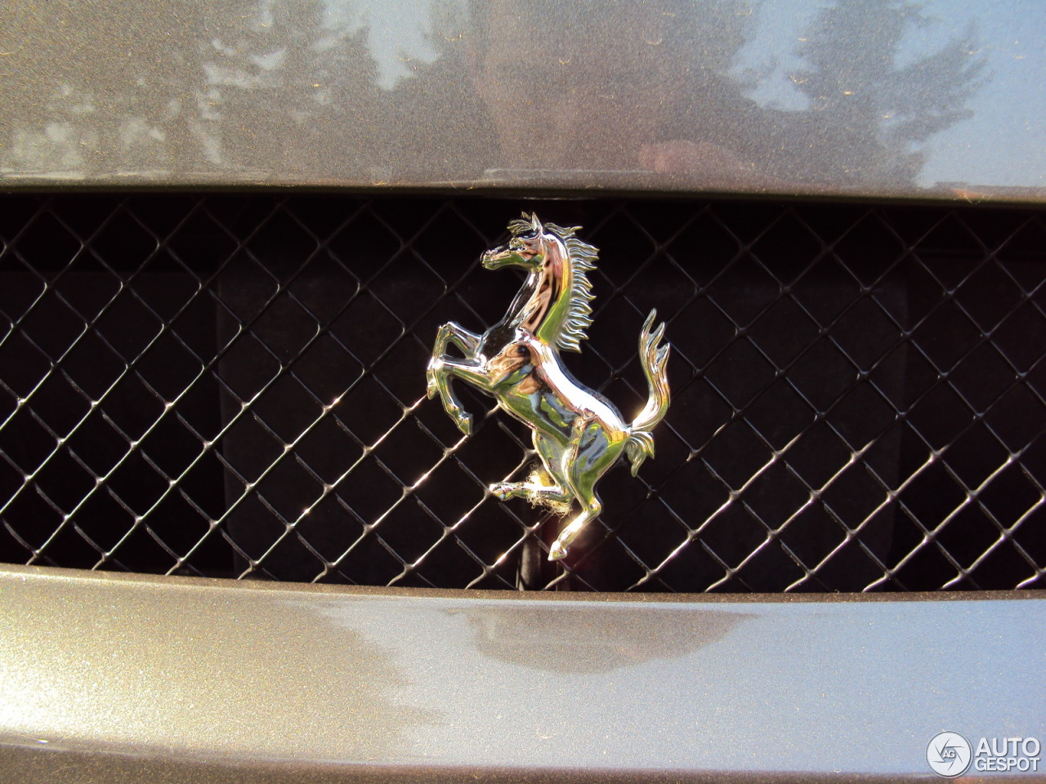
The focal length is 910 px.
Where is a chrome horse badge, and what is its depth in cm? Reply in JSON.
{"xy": [544, 376], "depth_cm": 29.9}
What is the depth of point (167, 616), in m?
0.313
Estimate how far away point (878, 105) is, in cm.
27.9
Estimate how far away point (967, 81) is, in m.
0.279
